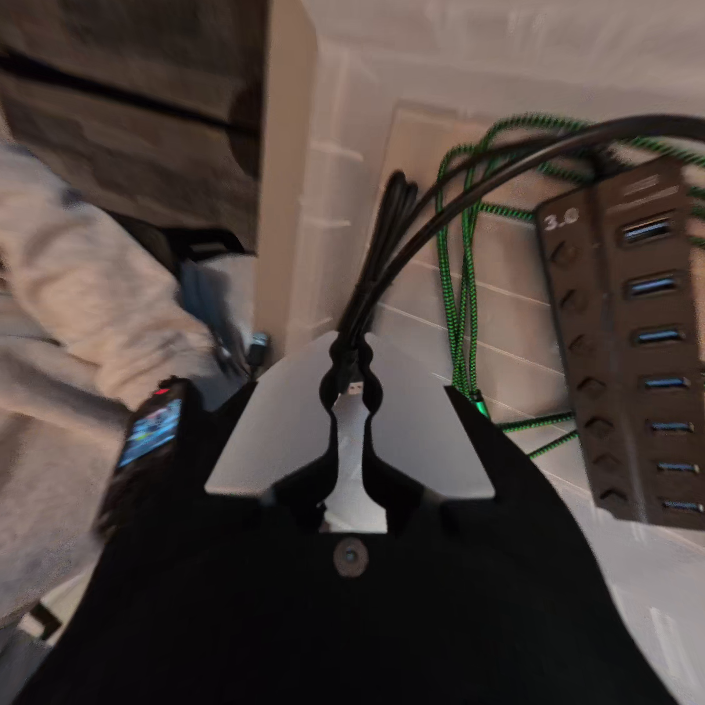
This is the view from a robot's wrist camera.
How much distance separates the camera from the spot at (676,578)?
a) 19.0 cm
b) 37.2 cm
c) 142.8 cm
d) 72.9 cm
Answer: a
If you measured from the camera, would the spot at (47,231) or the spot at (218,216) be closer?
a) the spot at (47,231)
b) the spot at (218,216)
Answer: a
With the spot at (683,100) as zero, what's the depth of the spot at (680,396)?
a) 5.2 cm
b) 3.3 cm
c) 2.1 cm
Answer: b
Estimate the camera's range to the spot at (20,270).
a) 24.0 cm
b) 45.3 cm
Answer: a
